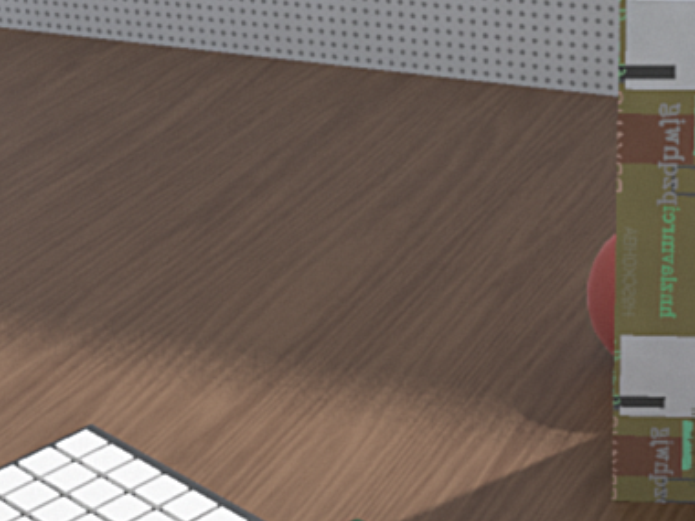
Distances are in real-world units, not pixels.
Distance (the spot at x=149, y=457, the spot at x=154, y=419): 5.9 centimeters
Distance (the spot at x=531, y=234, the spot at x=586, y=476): 26.0 centimeters
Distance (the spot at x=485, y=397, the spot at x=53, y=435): 20.3 centimeters
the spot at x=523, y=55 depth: 116.6 centimeters
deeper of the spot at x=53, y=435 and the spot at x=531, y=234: the spot at x=531, y=234
